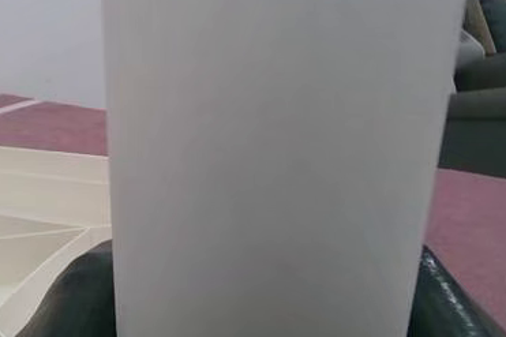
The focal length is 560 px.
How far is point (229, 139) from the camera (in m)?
0.056
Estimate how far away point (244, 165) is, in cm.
5.5
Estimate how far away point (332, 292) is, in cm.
5.5
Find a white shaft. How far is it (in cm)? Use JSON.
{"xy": [280, 25], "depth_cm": 5.8}
